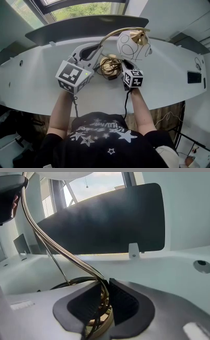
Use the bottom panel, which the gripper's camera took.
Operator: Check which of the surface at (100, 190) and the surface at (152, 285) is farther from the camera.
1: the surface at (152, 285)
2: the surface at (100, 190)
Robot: 2: the surface at (100, 190)
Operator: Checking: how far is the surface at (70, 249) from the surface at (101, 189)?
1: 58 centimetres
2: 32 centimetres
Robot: 1: 58 centimetres
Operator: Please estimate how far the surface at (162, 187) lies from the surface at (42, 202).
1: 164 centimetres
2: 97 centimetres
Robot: 2: 97 centimetres
